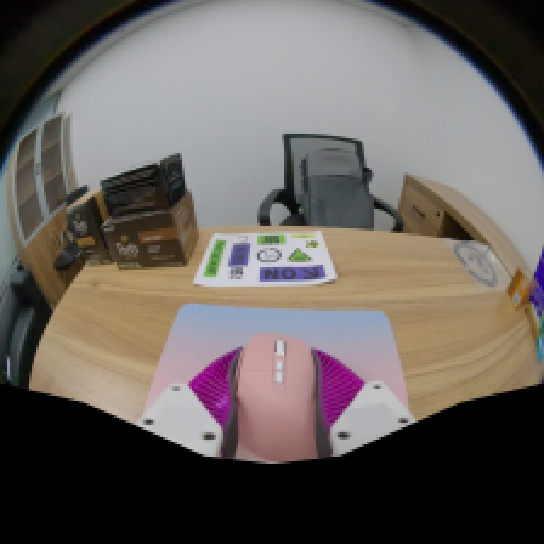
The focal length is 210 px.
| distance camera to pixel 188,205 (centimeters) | 32.5 |
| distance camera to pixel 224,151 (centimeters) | 127.1 |
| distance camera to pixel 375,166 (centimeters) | 126.0 |
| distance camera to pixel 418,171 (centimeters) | 120.8 |
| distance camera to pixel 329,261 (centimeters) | 32.3 |
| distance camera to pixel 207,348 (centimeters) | 21.3 |
